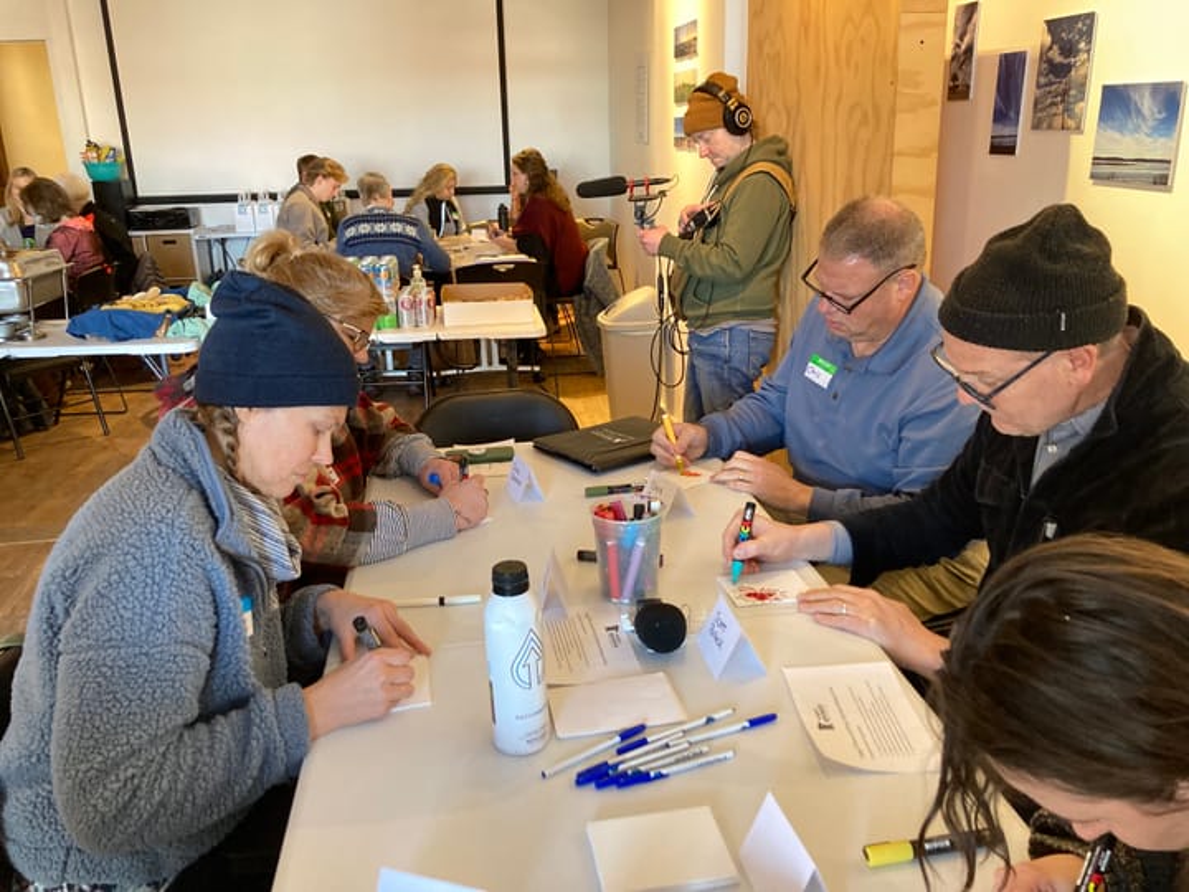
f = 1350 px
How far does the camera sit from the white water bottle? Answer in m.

It's about 1.48 m away.

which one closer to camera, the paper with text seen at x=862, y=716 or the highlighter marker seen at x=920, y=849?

The highlighter marker, I think.

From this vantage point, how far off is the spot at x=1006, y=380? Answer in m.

It's 1.69 m away.

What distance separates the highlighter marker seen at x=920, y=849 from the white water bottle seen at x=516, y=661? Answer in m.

It comes to 0.46 m.

